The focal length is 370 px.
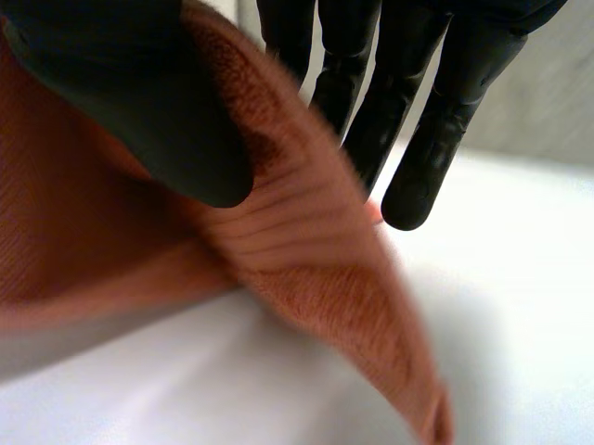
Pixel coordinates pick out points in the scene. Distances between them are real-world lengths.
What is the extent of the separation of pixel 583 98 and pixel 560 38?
0.091 meters

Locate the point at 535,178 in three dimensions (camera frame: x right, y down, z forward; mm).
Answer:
(316, -54, 475)

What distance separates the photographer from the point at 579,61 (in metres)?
0.502

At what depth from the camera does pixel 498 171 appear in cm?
51.0

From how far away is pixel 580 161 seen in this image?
1.739ft

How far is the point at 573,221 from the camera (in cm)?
32.2

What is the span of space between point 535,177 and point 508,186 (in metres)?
0.092

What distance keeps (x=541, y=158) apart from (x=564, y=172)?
3.7cm

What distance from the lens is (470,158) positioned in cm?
59.0

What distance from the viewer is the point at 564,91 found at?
1.705ft

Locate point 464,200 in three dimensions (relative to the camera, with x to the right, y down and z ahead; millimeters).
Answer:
(167, -18, 357)

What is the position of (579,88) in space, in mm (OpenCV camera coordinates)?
(402, -185, 509)

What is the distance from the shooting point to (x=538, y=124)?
54.9 centimetres

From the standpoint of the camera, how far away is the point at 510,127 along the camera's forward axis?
57.2 centimetres

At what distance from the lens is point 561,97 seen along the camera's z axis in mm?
524
